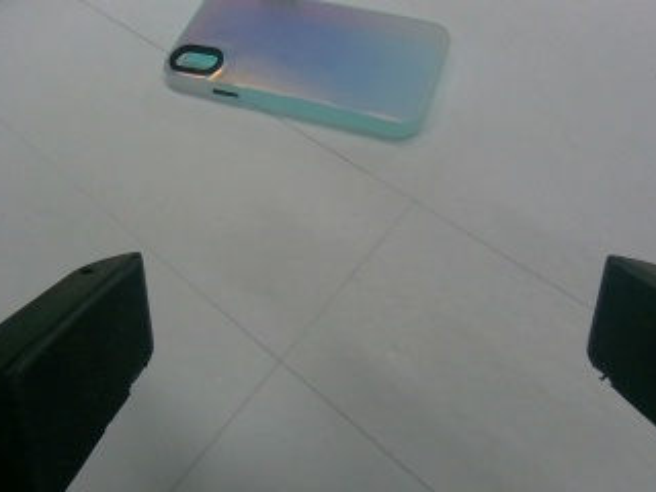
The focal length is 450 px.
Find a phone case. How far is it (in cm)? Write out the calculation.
Pixel: (312, 60)
Edge pixels: (184, 31), (436, 87)
Apparent span = √((436 - 184)² + (87 - 31)²) = 258 px
True span ≈ 14.6 cm
Distance from the camera = focal length · true span / apparent span = 450 · 14.6 / 258 = 25.5 cm
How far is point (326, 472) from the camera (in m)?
0.161
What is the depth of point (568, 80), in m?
0.225
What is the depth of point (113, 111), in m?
0.246
